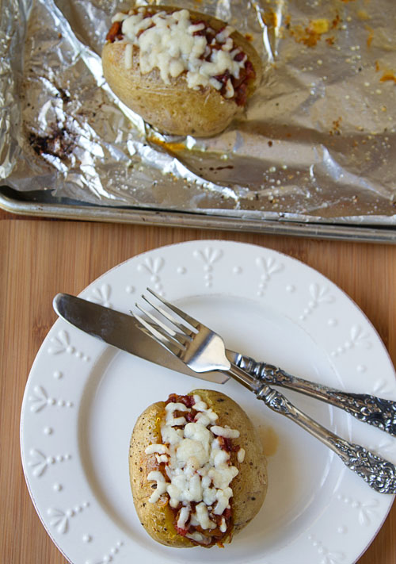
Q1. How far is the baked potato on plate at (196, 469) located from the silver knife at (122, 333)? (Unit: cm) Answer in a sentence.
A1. The straight-line distance between the baked potato on plate at (196, 469) and the silver knife at (122, 333) is 12.0 centimeters.

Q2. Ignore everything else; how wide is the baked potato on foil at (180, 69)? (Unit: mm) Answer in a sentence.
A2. The true width of the baked potato on foil at (180, 69) is 90 millimeters.

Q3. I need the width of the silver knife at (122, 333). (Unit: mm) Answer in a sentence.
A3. Measured across, the silver knife at (122, 333) comes to 24 millimeters.

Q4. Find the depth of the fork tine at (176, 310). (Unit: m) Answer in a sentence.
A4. Measured from the camera, the fork tine at (176, 310) is 0.605 meters away.

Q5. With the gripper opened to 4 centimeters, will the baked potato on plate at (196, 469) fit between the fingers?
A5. no

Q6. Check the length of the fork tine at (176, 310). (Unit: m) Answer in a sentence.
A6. Taking its longest dimension, the fork tine at (176, 310) measures about 0.045 meters.

